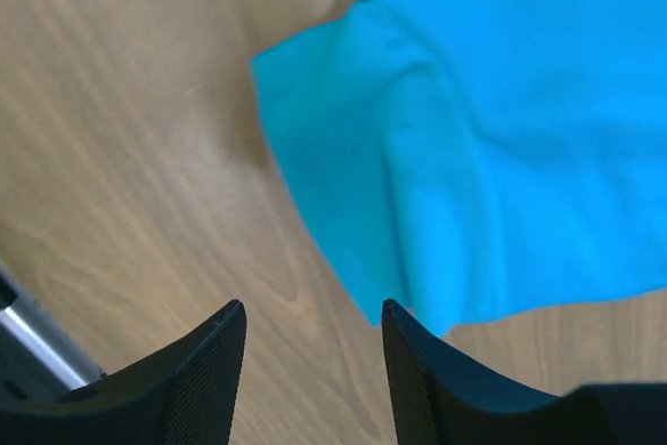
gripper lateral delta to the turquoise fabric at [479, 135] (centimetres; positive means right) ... +7.2
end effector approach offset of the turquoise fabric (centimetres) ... 8.1
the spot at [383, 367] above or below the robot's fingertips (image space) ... below
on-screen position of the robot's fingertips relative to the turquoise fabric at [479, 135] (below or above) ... below
